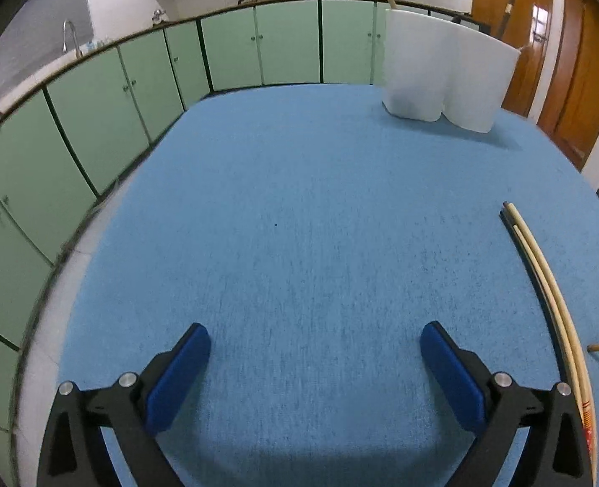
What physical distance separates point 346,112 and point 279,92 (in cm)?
11.7

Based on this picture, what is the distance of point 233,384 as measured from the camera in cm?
9.9

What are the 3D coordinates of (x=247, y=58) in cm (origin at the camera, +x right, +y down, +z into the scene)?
(-42.4, -143.8, 159.7)

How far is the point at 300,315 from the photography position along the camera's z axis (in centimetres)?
11.8

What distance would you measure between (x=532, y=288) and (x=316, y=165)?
0.177 meters

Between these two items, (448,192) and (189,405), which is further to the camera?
(448,192)

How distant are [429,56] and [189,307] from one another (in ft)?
0.936

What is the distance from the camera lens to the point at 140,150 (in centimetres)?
125.1

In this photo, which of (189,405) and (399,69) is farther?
(399,69)

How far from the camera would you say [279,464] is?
0.075m

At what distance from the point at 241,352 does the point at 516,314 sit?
0.149 m

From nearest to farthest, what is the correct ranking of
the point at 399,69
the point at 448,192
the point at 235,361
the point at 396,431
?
the point at 396,431, the point at 235,361, the point at 448,192, the point at 399,69

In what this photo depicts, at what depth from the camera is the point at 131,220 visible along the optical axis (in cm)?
17.4

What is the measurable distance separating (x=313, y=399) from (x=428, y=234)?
0.112 meters

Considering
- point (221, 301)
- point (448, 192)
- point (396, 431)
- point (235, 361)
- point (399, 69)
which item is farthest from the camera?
point (399, 69)

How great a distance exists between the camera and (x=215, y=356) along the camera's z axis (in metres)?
0.107

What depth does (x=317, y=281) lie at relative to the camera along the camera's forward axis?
0.422 feet

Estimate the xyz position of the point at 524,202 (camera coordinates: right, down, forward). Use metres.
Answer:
(0.190, -0.038, 0.155)

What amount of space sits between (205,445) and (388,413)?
81mm

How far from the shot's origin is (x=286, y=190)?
0.571ft

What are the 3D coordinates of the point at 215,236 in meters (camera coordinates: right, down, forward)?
(-0.052, -0.004, 0.153)

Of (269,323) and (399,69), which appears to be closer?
(269,323)

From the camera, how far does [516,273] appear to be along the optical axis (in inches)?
4.61
